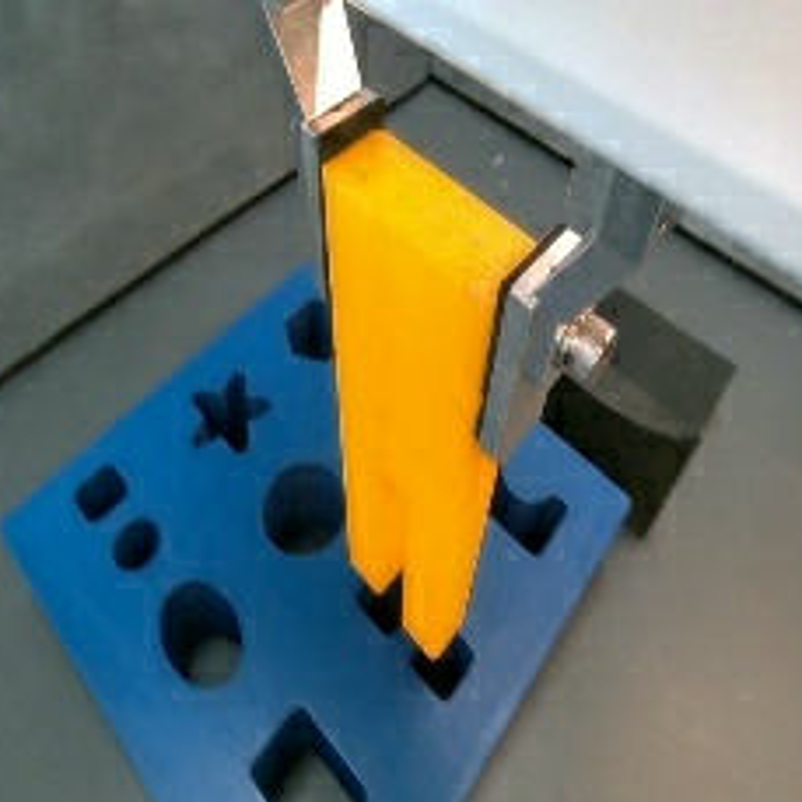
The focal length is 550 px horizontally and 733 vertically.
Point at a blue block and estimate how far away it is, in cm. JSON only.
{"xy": [159, 544], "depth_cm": 27.7}
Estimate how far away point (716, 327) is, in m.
0.41
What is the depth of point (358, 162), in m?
0.13
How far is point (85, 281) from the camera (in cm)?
39.8
